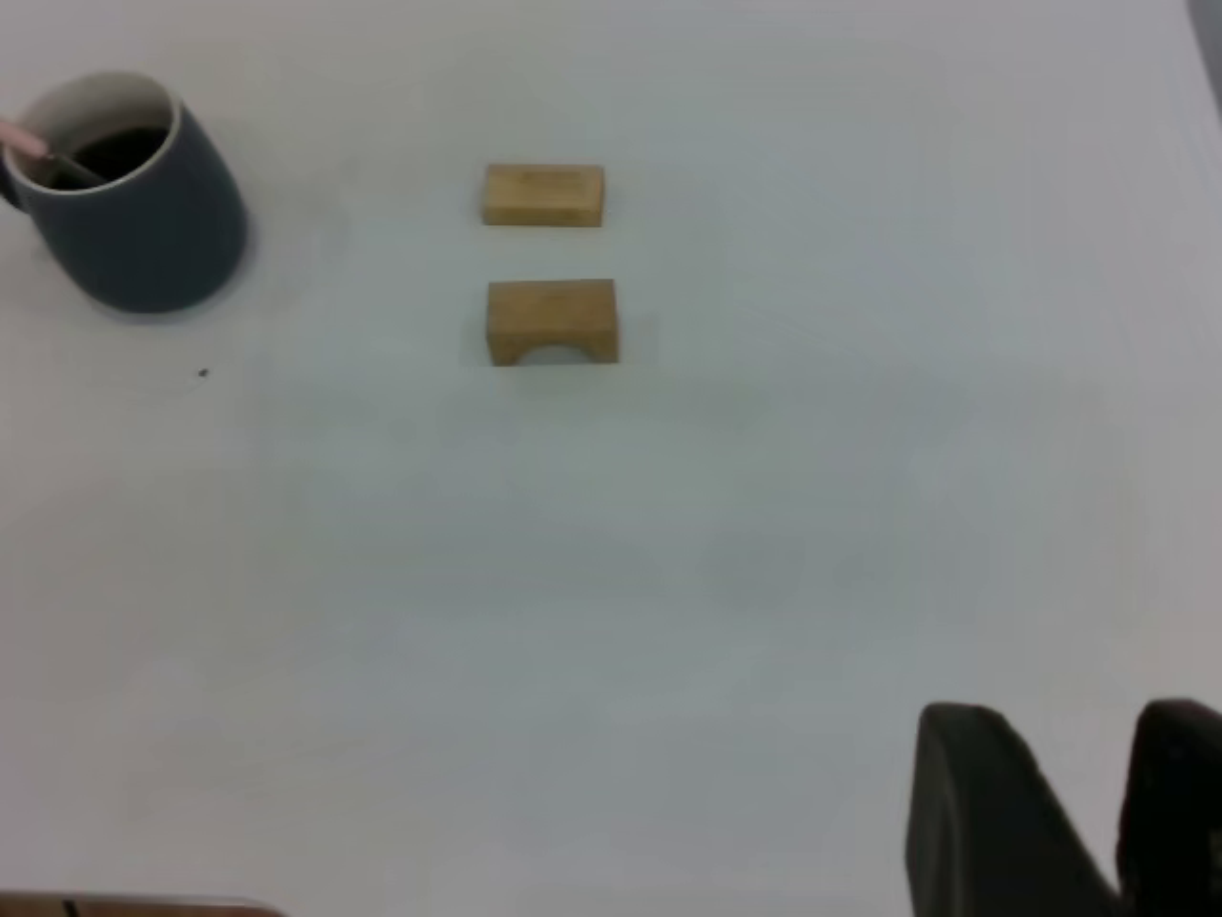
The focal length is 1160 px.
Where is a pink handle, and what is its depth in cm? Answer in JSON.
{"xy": [31, 148], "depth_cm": 53.9}
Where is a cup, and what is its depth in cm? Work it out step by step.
Location: (149, 239)
Opposite edges: (54, 255), (201, 132)
Size in pixels = sqrt((201 - 54)**2 + (255 - 132)**2) = 192 px
True size ~ 8.8 cm
Distance = focal length * true size / size in pixels = 1160 * 8.8 / 192 = 53.2 cm
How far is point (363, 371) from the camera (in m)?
0.568
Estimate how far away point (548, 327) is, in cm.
53.9
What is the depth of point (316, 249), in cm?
60.6
